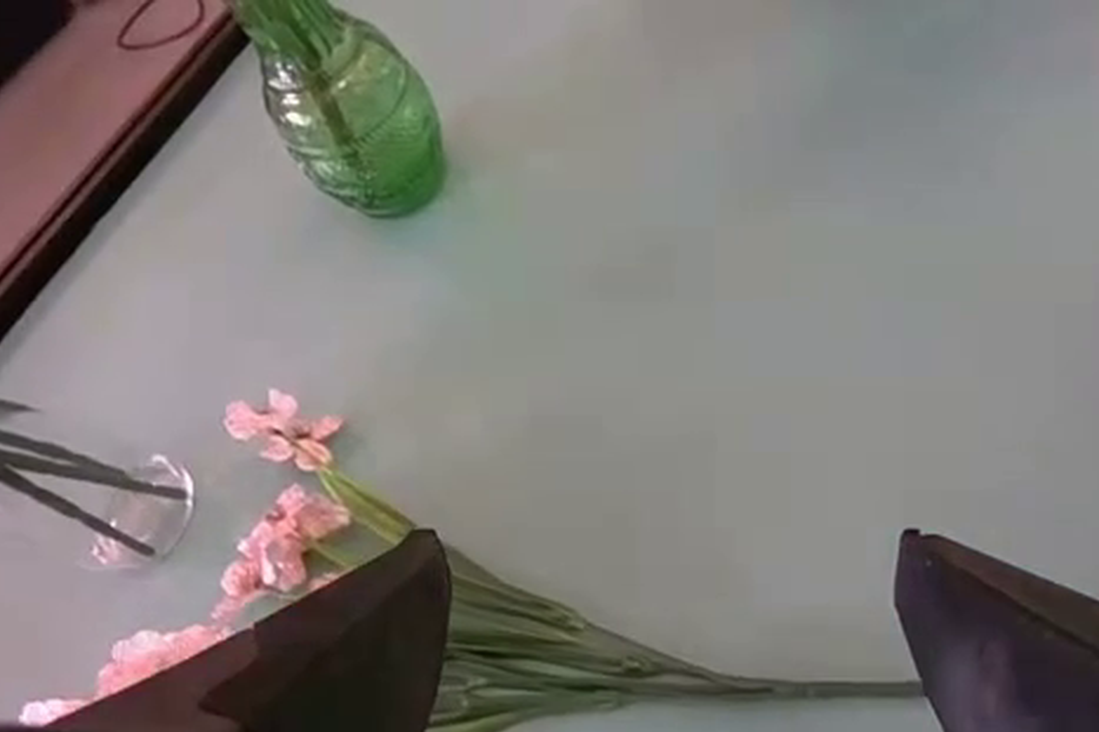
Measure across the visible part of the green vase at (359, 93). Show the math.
Actual size ≈ 6.9 cm
Endpoints: (274, 122), (416, 74)
Size in pixels = √((416 - 274)² + (122 - 74)²) = 150 px
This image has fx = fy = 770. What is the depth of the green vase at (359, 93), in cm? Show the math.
Distance from the camera = focal length · actual size / size in pixels = 770 · 6.9 / 150 = 35.4 cm
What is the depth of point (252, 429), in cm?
32.9
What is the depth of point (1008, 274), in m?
0.307
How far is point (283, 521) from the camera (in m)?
0.305
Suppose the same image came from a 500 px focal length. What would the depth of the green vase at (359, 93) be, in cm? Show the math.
Distance from the camera = focal length · actual size / size in pixels = 500 · 6.9 / 150 = 23.0 cm
